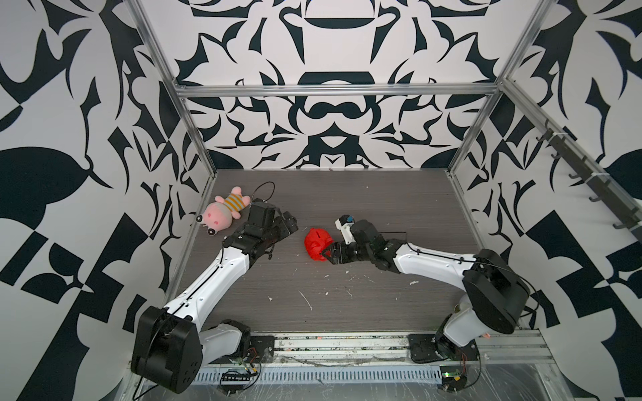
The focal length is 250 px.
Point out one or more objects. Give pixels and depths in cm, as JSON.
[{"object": "pink plush pig toy", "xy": [217, 216], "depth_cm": 96.8}, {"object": "white vented cable duct", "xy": [268, 375], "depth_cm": 71.6}]
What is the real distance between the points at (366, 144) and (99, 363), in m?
1.114
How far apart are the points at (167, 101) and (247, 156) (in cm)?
38.2
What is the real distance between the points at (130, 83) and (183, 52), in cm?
21.5
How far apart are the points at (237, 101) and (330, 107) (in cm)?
36.7
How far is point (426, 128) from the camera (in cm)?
110.7
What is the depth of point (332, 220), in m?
0.840
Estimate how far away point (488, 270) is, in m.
0.509
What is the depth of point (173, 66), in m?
0.886
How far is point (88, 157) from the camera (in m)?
0.610
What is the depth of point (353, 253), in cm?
74.7
